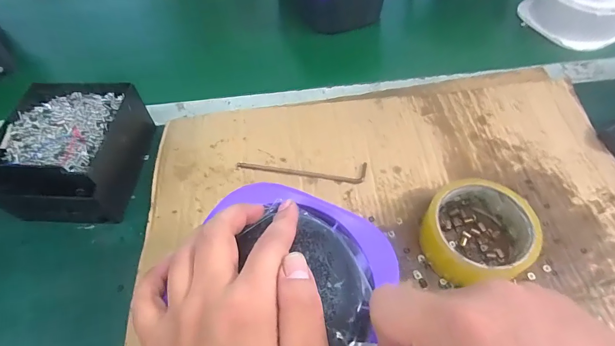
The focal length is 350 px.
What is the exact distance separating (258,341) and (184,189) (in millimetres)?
247

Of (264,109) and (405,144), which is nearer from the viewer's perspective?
(405,144)

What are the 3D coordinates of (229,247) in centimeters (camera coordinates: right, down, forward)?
(-4.5, 4.3, 20.0)

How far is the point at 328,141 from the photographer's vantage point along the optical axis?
0.399 meters

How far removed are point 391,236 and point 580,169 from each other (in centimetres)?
22.3

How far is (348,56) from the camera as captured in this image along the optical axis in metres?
0.630

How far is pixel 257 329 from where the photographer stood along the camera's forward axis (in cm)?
16.2

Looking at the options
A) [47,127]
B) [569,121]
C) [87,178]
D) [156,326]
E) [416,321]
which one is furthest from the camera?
[569,121]

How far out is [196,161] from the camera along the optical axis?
38.7 cm

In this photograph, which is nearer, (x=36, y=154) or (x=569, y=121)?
(x=36, y=154)

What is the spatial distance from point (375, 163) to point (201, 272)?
242 millimetres

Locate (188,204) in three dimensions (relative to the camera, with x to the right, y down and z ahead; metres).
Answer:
(-0.124, 0.033, 0.362)

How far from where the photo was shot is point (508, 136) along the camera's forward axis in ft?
1.308

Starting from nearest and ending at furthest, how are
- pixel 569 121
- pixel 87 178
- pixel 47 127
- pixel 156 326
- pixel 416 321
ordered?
pixel 416 321 < pixel 156 326 < pixel 87 178 < pixel 47 127 < pixel 569 121

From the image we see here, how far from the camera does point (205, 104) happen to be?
17.99 inches

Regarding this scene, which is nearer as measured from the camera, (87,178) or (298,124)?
(87,178)

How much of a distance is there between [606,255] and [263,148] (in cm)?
35.1

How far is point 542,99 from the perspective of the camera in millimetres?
420

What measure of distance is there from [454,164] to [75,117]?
0.410 m

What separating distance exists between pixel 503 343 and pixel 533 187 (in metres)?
0.298

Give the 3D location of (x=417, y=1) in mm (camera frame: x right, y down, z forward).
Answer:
(206, -322, 649)

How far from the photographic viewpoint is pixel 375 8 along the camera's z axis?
540 mm

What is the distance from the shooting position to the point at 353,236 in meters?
0.242
